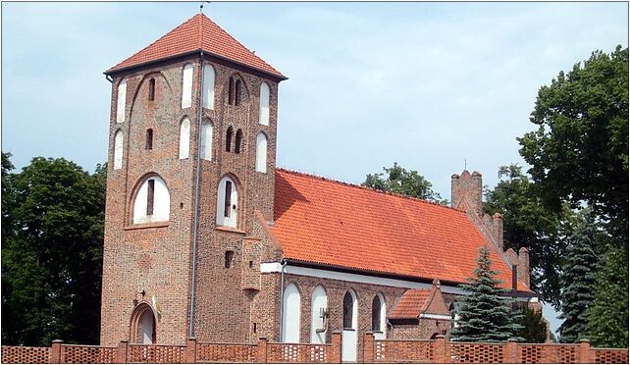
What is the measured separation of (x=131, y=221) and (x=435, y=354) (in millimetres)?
12414

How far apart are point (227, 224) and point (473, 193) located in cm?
1799

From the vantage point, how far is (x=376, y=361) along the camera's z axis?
30094mm

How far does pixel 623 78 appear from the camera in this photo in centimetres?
3462

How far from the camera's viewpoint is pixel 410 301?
38.8 m

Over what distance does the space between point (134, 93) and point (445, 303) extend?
13.4 metres

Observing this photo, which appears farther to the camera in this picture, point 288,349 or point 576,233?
point 576,233

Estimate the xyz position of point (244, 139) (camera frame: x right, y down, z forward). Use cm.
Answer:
(-238, -145, 3631)

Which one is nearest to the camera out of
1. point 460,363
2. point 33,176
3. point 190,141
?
point 460,363

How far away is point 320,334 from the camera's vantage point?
36188 millimetres

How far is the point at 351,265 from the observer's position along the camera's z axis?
123ft

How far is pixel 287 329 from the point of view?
115ft

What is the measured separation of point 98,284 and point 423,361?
20.2m

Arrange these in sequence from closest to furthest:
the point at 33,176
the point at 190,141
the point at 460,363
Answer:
the point at 460,363 → the point at 190,141 → the point at 33,176

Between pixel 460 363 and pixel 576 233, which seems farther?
pixel 576 233

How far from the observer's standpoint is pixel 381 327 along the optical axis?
38562 millimetres

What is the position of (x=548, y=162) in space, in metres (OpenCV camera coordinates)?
(8.34, -0.72, 38.31)

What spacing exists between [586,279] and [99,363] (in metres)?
24.3

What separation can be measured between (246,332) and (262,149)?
634cm

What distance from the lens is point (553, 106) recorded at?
3753cm

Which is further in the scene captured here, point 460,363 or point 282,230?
point 282,230

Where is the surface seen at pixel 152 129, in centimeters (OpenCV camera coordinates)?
(-543, -179, 3581)

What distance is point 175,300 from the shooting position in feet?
111
